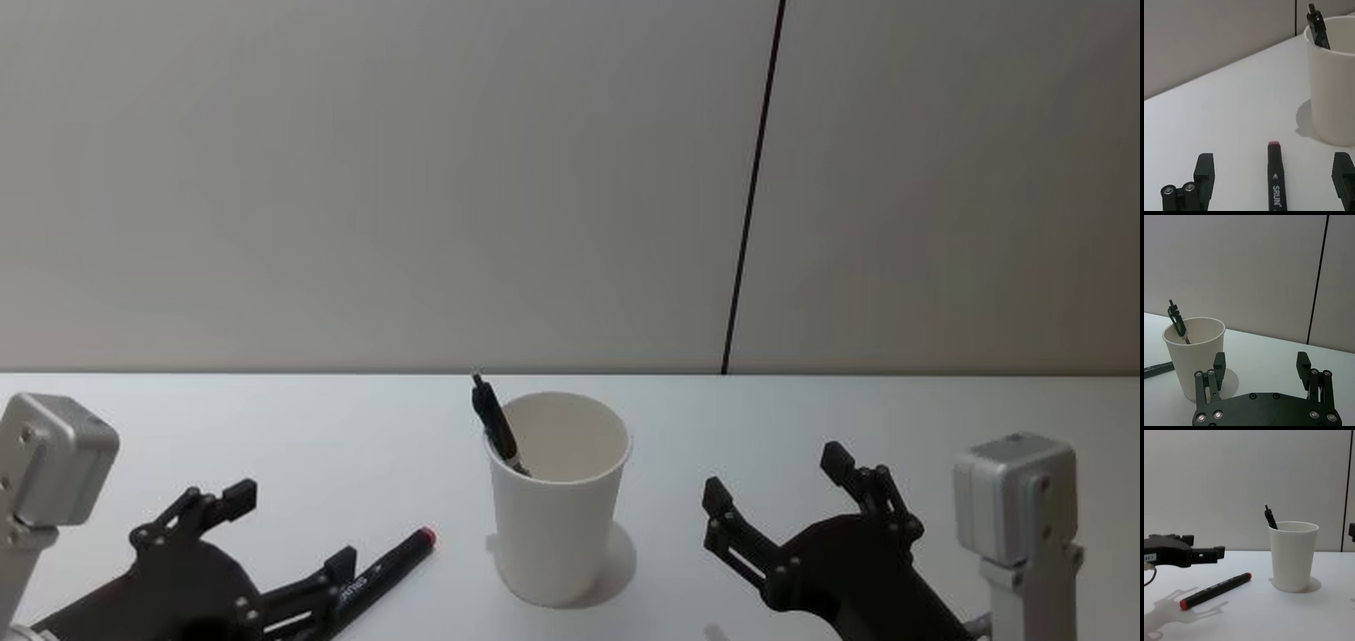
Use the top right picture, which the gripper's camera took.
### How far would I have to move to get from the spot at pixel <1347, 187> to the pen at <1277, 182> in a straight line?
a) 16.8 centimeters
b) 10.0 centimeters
b

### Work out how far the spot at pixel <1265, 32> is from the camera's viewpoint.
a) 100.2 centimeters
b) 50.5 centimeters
b

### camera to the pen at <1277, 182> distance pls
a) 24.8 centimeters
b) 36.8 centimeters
a

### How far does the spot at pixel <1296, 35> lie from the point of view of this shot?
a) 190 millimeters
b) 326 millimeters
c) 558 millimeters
c

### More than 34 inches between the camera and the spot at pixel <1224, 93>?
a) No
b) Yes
a

